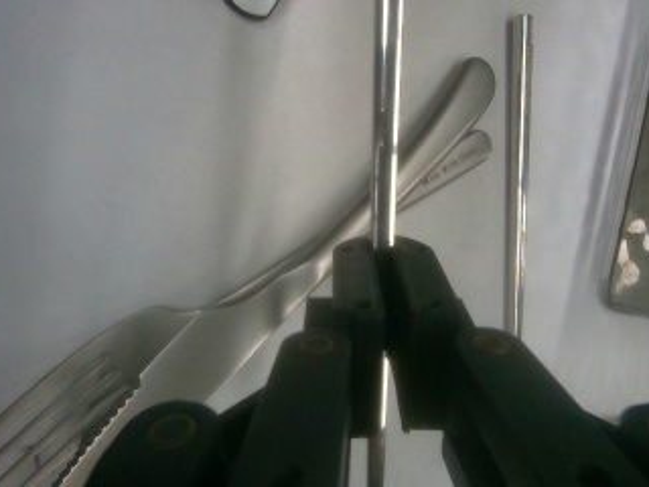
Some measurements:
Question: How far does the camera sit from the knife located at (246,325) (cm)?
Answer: 14cm

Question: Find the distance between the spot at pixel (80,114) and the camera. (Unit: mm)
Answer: 127mm

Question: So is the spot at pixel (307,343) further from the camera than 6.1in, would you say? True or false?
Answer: False

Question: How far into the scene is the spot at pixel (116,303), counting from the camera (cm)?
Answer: 14cm

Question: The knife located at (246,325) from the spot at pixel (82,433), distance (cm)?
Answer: 6cm

